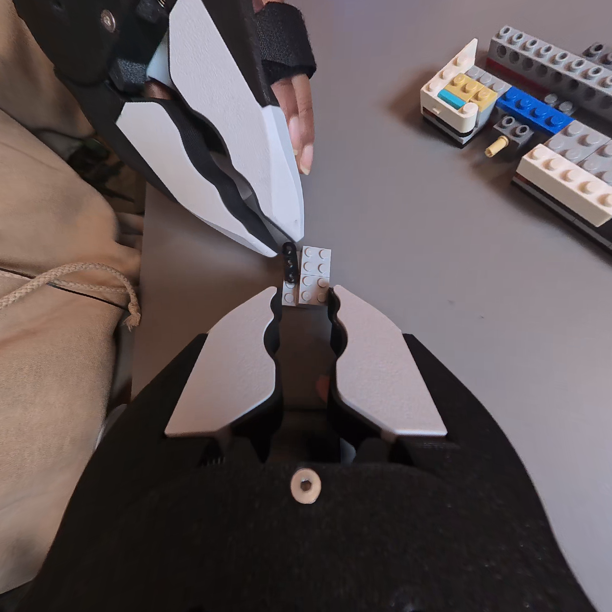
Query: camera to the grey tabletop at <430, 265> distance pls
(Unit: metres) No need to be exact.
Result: Approx. 0.14 metres.
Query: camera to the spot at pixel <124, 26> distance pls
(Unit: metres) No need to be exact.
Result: Approx. 0.10 metres.
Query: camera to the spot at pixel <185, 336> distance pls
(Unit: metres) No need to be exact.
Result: Approx. 0.21 metres.
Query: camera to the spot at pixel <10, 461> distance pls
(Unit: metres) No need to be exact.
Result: Approx. 0.17 metres.
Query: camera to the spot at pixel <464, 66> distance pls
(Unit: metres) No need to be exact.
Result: Approx. 0.13 metres.
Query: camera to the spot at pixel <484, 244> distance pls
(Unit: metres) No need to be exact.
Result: Approx. 0.13 metres.
